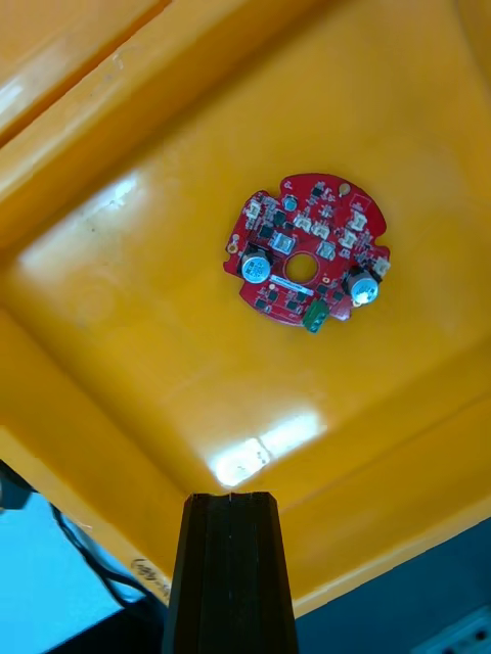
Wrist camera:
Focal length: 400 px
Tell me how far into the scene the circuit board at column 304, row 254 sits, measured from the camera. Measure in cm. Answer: about 23.3 centimetres
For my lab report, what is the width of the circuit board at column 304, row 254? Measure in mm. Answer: about 86 millimetres
